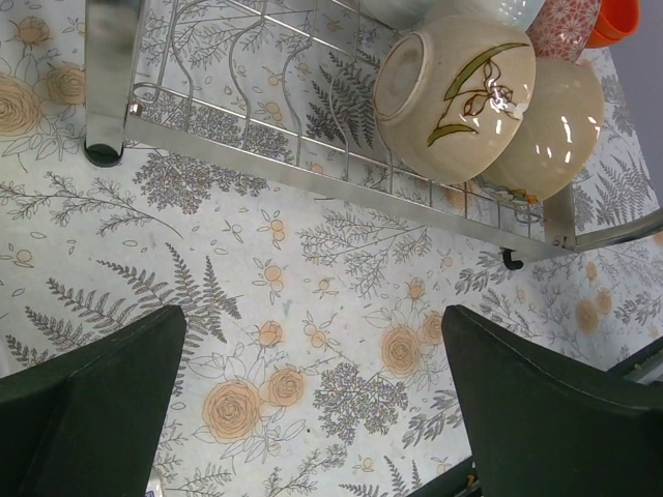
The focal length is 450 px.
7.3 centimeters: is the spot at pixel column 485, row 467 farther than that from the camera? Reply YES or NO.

YES.

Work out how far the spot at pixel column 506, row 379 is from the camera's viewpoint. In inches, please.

Depth: 4.0 inches.

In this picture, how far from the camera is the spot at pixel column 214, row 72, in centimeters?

It's about 33.6 centimeters away.

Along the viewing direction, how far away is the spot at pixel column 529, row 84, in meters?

It's roughly 0.276 meters from the lens.

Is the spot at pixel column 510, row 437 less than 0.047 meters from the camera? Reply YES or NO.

NO.

